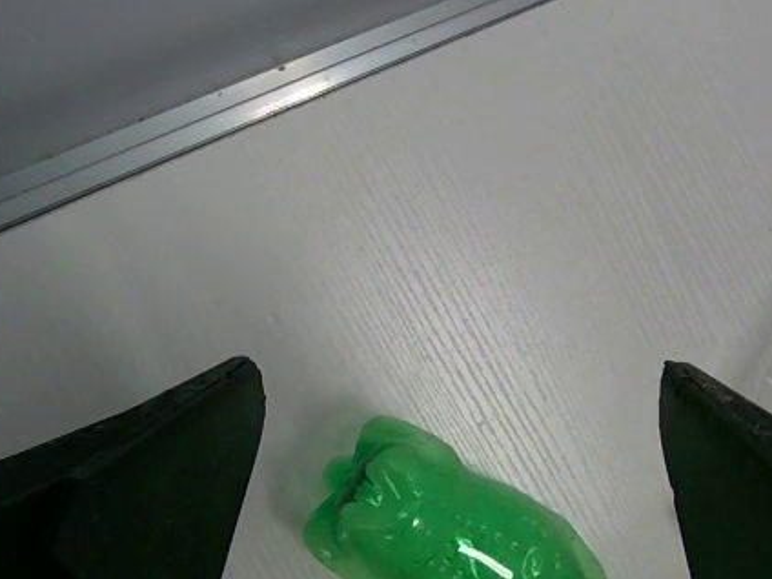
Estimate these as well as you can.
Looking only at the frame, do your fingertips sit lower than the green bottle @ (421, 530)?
No.

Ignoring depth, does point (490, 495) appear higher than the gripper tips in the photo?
No.

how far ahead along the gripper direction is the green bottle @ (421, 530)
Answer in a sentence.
The forward distance from the fingertips along the tool axis to the green bottle @ (421, 530) is 1.4 centimetres.

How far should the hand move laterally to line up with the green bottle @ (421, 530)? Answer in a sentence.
Taken left-right from the claw, the green bottle @ (421, 530) is located 1.7 centimetres to the left.

